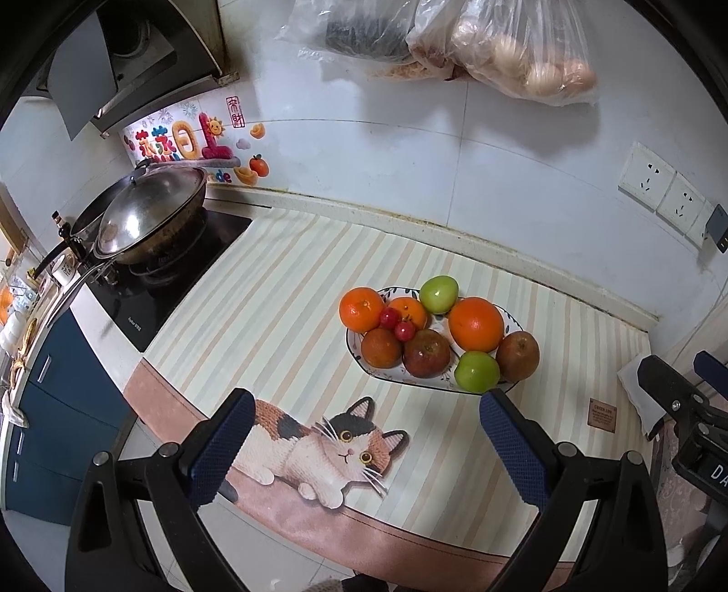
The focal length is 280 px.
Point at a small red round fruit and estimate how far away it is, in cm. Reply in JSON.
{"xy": [405, 329], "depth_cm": 35.9}
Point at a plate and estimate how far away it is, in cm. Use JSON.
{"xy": [438, 321], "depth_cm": 43.1}
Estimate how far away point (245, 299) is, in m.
0.483
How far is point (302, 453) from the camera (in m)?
0.332
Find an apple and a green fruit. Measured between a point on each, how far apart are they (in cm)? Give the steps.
Apple: at (426, 358), depth ≈ 34.4 cm
Green fruit: at (476, 373), depth ≈ 32.3 cm
Difference across the image ≈ 6.4 cm
Depth difference = 34.4 - 32.3 = 2.1 cm
Straight-line distance = √(difference across the image² + depth difference²) = √(6.4² + 2.1²) = 6.7 cm
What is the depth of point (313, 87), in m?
0.363
